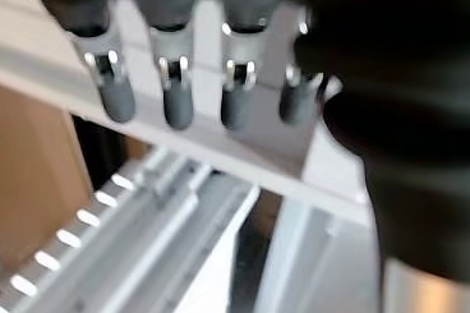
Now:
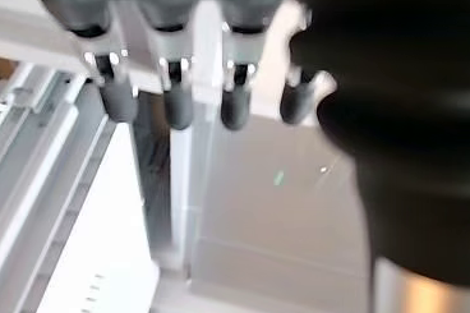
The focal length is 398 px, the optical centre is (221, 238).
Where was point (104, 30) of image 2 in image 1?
on the gripper
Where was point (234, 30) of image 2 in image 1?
on the gripper
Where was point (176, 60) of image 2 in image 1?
on the gripper
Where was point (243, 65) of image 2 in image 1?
on the gripper
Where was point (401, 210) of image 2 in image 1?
on the gripper
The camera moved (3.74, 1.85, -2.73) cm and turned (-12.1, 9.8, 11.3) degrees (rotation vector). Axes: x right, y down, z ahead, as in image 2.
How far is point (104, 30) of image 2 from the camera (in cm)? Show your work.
Same point in image 1: it moves with the camera, so can't triangulate
Depth ≈ 11.4 cm
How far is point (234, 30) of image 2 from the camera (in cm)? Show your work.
Same point in image 1: it moves with the camera, so can't triangulate
Depth ≈ 13.9 cm
